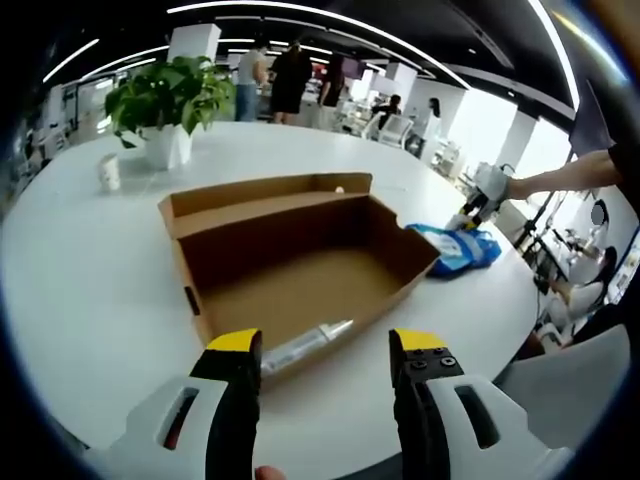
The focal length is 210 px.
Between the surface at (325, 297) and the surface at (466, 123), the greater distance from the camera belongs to the surface at (466, 123).
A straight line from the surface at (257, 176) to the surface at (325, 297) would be 350 millimetres long.
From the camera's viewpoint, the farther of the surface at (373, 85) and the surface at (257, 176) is the surface at (373, 85).
